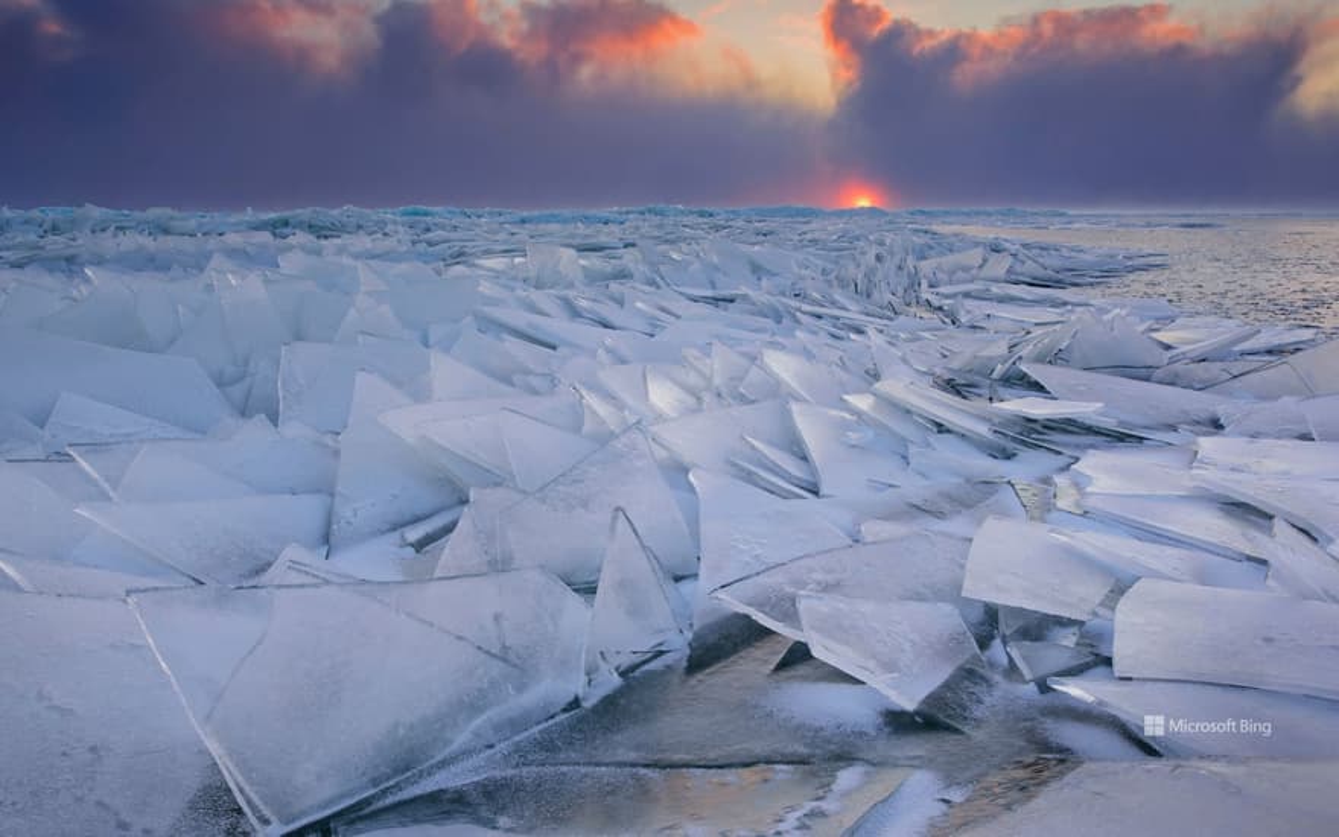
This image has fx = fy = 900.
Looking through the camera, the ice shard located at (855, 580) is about 70.0 in away.
